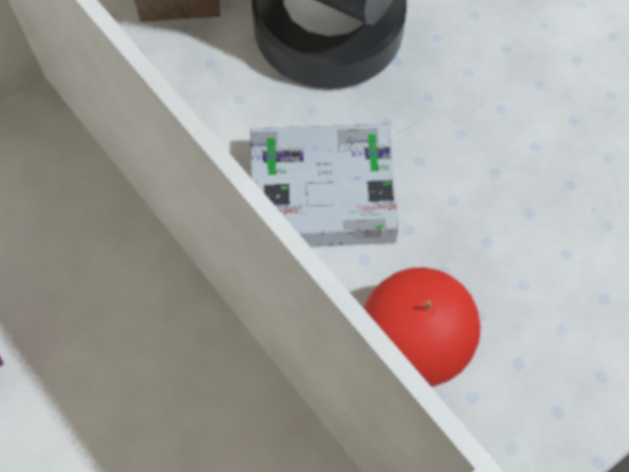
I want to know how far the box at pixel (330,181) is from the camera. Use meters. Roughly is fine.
0.57
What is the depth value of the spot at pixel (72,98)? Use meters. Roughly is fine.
0.57
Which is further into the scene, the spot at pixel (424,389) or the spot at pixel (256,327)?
spot at pixel (256,327)
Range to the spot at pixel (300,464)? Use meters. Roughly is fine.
0.52
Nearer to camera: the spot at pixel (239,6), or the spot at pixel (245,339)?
spot at pixel (245,339)
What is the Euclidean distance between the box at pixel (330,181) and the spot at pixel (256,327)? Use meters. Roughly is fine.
0.11
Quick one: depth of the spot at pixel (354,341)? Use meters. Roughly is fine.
0.34
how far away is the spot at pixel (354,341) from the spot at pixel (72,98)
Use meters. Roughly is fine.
0.32
